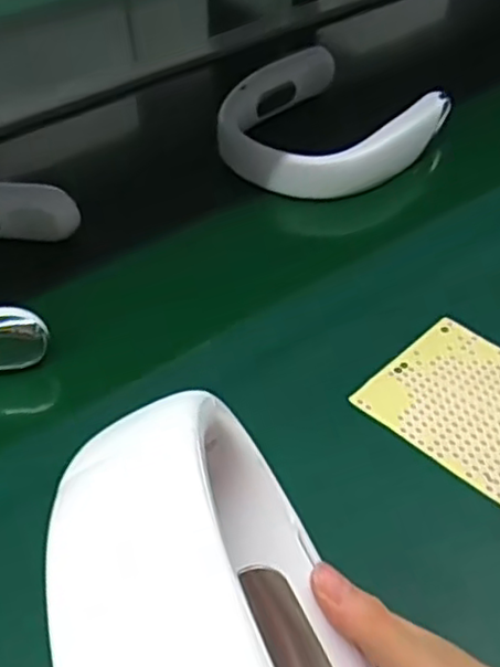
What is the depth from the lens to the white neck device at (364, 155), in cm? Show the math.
Edge pixels: (217, 114), (449, 114)
Physical size across the line of sight ≈ 22.9 cm
Apparent size = 449 - 217 = 232 px
Focal length ≈ 730 px
Depth = focal length · physical size / apparent size = 730 · 22.9 / 232 = 72.1 cm
